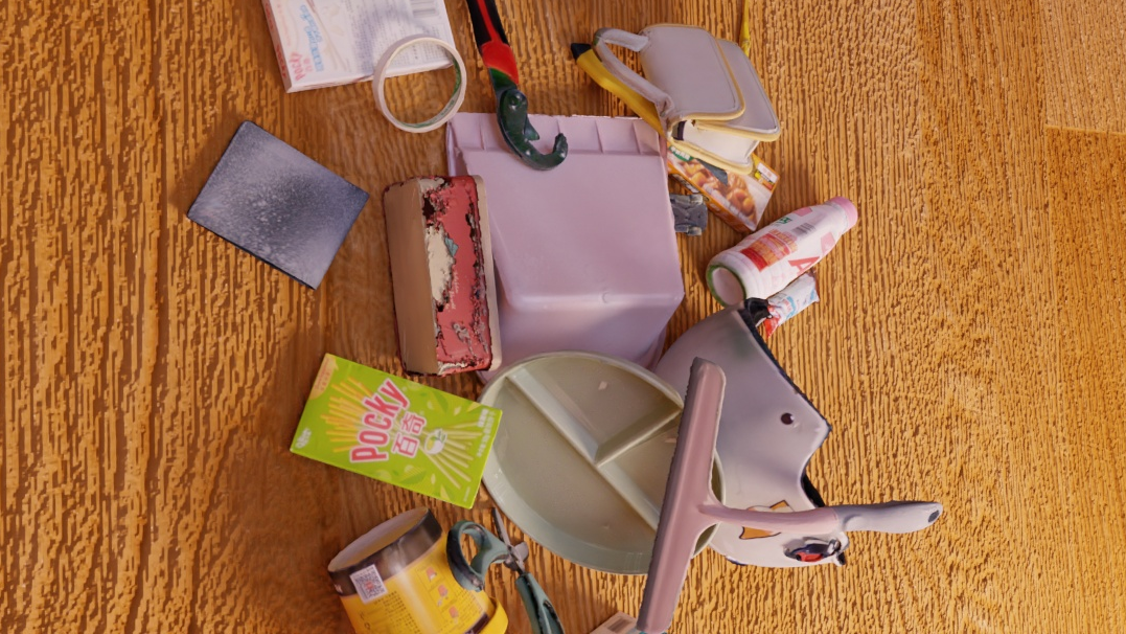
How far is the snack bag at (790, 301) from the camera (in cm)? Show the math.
Opposite edges: (761, 323), (816, 282)
True size: about 7.5 cm
Apparent size = sqrt((816 - 761)^2 + (323 - 282)^2) = 69 px
Focal length: about 960 px
Distance from the camera = focal length * true size / apparent size = 960 * 7.5 / 69 = 104.3 cm
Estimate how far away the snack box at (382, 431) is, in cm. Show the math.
Opposite edges: (306, 400), (488, 459)
True size: about 15.8 cm
Apparent size = sqrt((488 - 306)^2 + (459 - 400)^2) = 191 px
Distance from the camera = focal length * true size / apparent size = 960 * 15.8 / 191 = 79.4 cm
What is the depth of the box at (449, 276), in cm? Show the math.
Opposite edges: (430, 177), (451, 374)
True size: about 16.9 cm
Apparent size = sqrt((451 - 430)^2 + (374 - 177)^2) = 198 px
Distance from the camera = focal length * true size / apparent size = 960 * 16.9 / 198 = 81.9 cm
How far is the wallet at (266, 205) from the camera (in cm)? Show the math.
Opposite edges: (214, 168), (343, 242)
True size: about 12.3 cm
Apparent size = sqrt((343 - 214)^2 + (242 - 168)^2) = 149 px
Distance from the camera = focal length * true size / apparent size = 960 * 12.3 / 149 = 79.2 cm
